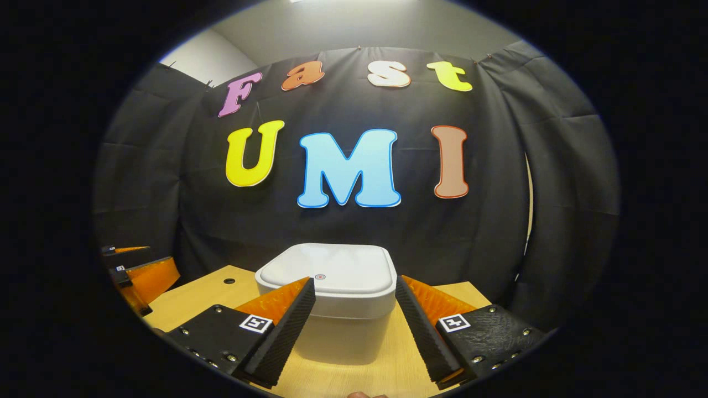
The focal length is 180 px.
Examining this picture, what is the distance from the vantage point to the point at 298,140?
0.587 m

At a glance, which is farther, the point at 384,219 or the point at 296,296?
the point at 384,219

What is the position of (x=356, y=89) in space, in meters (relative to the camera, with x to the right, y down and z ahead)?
(-0.001, -0.517, 0.565)

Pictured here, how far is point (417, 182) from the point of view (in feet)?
1.840

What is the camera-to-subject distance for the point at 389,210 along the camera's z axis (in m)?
0.575

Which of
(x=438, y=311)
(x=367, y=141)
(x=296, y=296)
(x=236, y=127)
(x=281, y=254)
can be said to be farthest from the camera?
(x=236, y=127)

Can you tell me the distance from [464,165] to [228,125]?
3.495 ft

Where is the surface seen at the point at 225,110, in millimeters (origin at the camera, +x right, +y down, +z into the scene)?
(-709, -576, 615)

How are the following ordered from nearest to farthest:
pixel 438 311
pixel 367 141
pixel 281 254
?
pixel 438 311, pixel 281 254, pixel 367 141

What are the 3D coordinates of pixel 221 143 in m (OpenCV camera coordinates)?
(-0.650, -0.332, 0.613)

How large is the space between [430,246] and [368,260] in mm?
402

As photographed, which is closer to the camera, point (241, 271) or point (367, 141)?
point (367, 141)

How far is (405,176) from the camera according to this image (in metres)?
0.560

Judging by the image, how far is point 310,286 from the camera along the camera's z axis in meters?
0.129

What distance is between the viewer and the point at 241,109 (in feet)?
2.012

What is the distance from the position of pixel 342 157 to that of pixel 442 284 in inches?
27.00

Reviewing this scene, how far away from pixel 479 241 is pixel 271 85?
48.76 inches

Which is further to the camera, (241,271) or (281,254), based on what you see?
(241,271)

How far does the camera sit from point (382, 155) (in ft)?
1.808

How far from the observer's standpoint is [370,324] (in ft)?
0.598

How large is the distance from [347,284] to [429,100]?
0.729 metres

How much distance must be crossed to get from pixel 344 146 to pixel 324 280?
49.1cm

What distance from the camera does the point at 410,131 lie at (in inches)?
21.55
